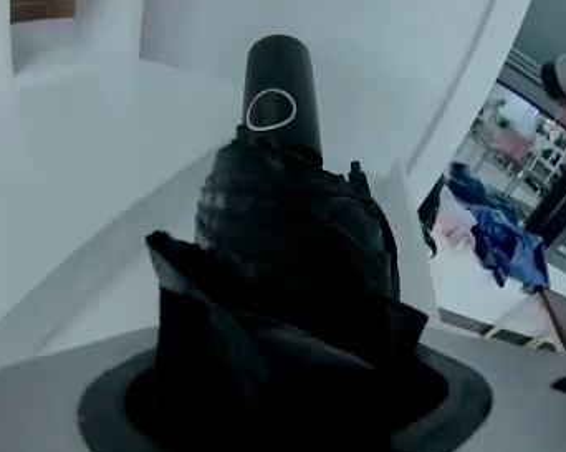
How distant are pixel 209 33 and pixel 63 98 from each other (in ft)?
2.019

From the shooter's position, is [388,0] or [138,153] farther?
[388,0]

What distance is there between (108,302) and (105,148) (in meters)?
0.166

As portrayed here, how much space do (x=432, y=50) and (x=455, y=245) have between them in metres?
0.659

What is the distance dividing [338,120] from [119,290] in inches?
28.34

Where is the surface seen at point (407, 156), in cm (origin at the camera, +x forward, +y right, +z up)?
(73.3, 40.3, 21.8)

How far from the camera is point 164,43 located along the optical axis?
70.5 centimetres

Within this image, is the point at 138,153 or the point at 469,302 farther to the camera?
the point at 469,302

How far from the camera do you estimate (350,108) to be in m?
0.697

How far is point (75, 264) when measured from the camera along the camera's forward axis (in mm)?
132

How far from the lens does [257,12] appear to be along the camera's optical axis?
1.917 feet

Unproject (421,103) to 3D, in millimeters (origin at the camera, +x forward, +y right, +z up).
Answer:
(626, 410, 353)

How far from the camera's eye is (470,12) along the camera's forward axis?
428mm

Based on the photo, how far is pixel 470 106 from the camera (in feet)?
1.855

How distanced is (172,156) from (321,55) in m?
0.620

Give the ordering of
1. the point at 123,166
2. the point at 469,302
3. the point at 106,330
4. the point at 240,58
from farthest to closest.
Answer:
the point at 469,302 → the point at 240,58 → the point at 106,330 → the point at 123,166

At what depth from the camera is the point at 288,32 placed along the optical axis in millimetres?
603

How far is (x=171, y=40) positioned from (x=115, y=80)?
0.556 meters

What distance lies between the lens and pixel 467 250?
31.73 inches

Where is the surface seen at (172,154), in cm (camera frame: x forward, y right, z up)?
(23.2, -11.1, 7.0)

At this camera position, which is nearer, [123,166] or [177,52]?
[123,166]

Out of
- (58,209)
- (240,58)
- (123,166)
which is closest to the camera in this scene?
(58,209)

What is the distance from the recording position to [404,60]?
567mm
